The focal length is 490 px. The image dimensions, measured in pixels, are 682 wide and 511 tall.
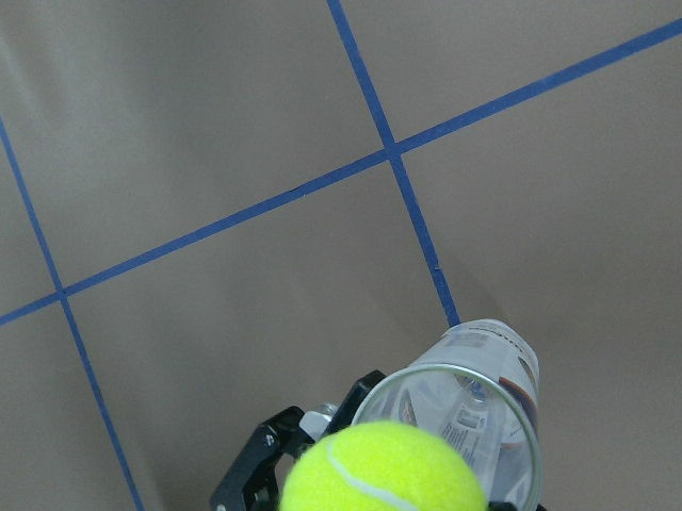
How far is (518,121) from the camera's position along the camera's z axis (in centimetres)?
37.3

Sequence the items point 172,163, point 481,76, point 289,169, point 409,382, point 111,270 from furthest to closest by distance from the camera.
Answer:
point 111,270, point 172,163, point 289,169, point 481,76, point 409,382

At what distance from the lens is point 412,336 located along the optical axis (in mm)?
419

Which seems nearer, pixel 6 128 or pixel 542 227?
pixel 542 227

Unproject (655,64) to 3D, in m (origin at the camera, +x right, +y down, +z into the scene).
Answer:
(0.219, -0.132, 0.341)

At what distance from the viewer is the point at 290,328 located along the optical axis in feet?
1.497

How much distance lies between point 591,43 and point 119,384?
0.543 m

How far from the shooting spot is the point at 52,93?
20.23 inches

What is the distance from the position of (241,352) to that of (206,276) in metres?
0.082

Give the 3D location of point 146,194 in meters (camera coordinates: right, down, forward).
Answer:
(-0.194, -0.059, 0.491)

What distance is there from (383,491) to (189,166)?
396 mm

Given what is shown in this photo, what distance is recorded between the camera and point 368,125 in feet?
1.346

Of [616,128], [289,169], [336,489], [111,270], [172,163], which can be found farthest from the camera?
[111,270]

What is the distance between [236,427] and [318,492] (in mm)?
371

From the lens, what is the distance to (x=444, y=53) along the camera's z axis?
38.4cm

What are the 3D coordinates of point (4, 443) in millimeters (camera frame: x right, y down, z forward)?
(-417, 235, 605)

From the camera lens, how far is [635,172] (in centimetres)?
35.2

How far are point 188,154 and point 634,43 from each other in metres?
0.378

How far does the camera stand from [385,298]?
0.423 metres

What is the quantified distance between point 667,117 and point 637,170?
0.132 feet

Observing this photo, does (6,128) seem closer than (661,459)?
No

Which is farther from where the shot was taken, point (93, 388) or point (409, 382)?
point (93, 388)

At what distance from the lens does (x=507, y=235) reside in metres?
0.385
